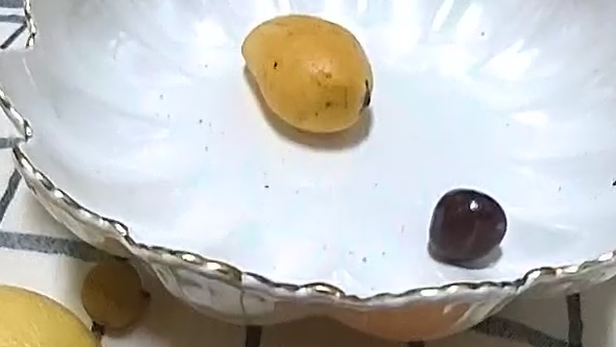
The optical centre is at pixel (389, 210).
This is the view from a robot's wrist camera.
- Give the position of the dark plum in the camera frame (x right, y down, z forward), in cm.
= (2.5, 0.1, 22.5)
